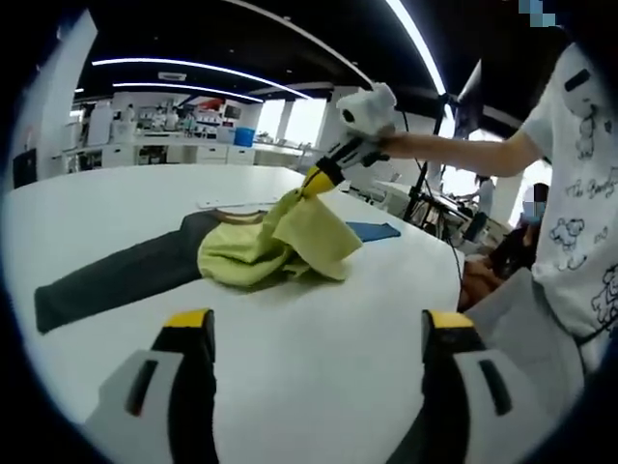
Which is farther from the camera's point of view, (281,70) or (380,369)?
(281,70)

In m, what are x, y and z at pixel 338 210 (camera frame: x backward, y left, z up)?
(-0.735, -0.078, 0.061)

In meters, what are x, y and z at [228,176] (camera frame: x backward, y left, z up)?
(-0.797, 0.380, 0.217)

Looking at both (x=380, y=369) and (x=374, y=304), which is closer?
(x=380, y=369)

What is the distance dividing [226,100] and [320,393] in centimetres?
714.9

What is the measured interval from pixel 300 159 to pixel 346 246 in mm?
2928

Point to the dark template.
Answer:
[116, 276]

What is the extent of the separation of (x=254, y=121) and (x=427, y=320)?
6.774 metres

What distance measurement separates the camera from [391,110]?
237 millimetres

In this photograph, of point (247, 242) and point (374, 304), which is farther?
point (247, 242)

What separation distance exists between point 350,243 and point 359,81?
4.724m

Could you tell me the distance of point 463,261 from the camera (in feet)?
1.934

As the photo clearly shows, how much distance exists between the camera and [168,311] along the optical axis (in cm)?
18.2

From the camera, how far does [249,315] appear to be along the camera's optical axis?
0.746 feet

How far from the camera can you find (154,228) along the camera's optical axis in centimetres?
31.6

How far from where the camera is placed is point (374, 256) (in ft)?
1.526

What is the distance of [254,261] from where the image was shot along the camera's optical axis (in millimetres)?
318

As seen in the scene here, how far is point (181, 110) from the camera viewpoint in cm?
420.1
